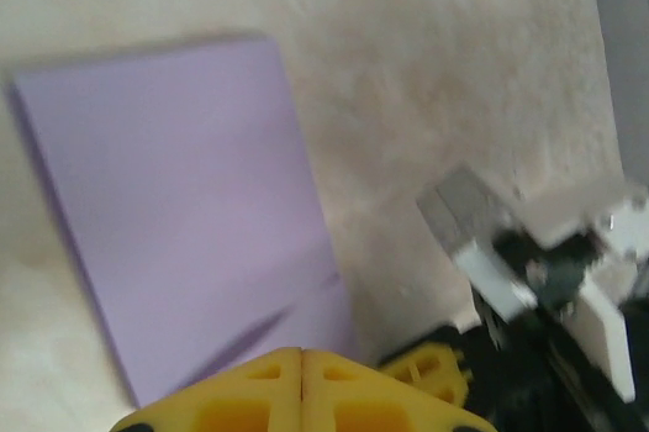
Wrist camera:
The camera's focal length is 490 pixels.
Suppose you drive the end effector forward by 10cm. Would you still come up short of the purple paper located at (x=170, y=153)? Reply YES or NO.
NO
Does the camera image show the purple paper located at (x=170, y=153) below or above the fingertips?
The purple paper located at (x=170, y=153) appears above the fingertips in the camera image.
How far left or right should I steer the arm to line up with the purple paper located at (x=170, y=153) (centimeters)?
Seen from the wrist camera, the purple paper located at (x=170, y=153) is offset from the fingertips by 4.3cm to the left.
